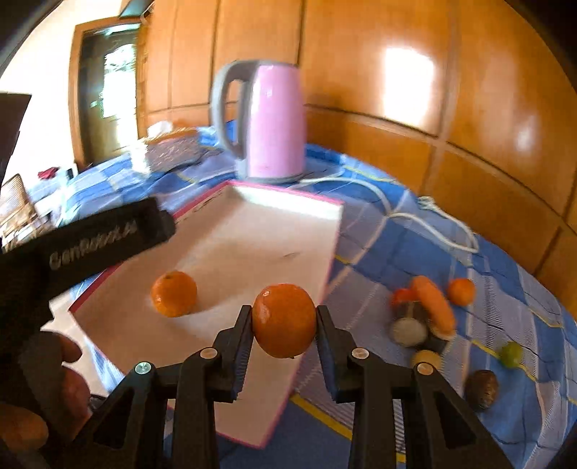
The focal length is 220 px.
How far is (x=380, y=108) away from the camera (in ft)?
1.271

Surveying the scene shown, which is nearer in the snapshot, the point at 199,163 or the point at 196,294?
the point at 196,294

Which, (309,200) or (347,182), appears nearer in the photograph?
(309,200)

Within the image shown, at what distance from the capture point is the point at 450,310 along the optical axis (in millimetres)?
153

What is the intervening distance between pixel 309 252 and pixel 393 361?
14.9cm

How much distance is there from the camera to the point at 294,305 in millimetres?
104

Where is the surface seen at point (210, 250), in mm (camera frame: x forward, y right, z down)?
(241, -82, -1)

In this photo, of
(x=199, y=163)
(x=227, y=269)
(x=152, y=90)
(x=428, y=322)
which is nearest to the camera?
(x=428, y=322)

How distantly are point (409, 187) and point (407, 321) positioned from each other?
39.5cm

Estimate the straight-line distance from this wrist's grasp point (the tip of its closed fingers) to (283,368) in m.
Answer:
0.050

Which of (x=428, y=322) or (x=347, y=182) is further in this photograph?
(x=347, y=182)

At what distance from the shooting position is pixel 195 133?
485 millimetres

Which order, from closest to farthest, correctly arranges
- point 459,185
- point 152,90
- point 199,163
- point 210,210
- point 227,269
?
point 227,269, point 210,210, point 459,185, point 199,163, point 152,90

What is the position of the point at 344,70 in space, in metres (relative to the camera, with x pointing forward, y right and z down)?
(0.382, 0.144, -0.430)

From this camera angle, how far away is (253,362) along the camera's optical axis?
0.479ft

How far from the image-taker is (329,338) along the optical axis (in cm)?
8.8

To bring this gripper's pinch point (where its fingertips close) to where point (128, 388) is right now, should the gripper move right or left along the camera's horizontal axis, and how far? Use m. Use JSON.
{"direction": "left", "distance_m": 0.054}

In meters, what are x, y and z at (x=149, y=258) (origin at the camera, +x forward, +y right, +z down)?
(0.212, -0.148, 0.008)

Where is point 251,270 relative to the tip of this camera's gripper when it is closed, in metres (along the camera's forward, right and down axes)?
(0.093, -0.033, -0.018)

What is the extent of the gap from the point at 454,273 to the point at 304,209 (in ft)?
0.816

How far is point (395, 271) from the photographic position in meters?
0.247

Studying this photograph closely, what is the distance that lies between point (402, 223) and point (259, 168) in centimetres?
26.8

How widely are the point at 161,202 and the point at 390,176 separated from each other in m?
0.485

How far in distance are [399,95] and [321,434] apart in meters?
0.564

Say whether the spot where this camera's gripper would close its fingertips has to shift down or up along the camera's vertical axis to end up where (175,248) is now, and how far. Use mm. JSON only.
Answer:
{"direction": "up", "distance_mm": 41}

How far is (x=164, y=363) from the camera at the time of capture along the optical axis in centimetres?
13.3

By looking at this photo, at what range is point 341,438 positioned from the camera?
0.104m
